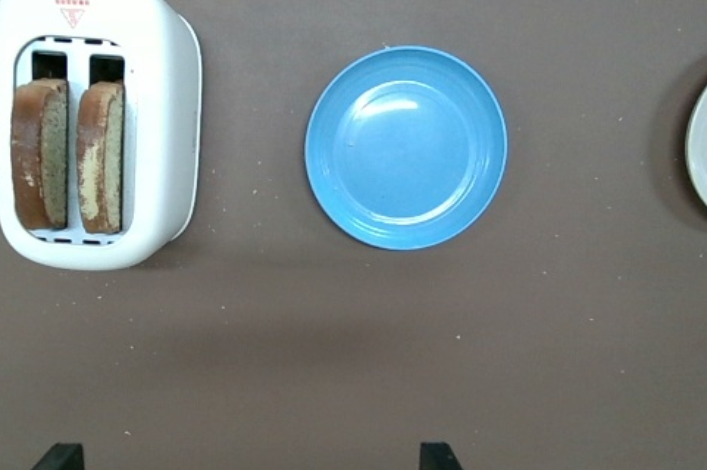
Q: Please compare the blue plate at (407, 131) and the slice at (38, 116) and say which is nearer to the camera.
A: Should be the slice.
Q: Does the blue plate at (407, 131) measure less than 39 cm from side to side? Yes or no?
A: yes
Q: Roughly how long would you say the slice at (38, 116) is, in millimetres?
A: Estimated 100 mm.
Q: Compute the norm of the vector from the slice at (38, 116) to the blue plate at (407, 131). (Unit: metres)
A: I get 0.349 m.
